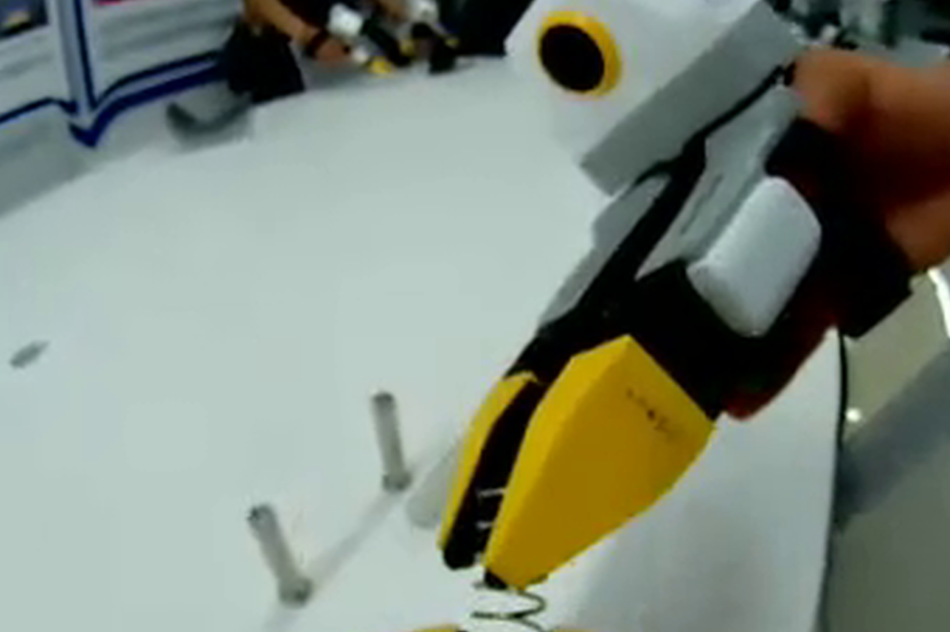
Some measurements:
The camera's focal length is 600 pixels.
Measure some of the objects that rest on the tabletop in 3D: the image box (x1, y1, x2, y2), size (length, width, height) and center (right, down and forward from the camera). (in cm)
- metal cylinder: [247, 503, 312, 607], [1.4, 0.6, 5.7], [-8.1, 10.4, 22.8] cm
- metal cylinder: [371, 390, 413, 494], [1.3, 0.7, 5.5], [-4.2, 6.6, 28.9] cm

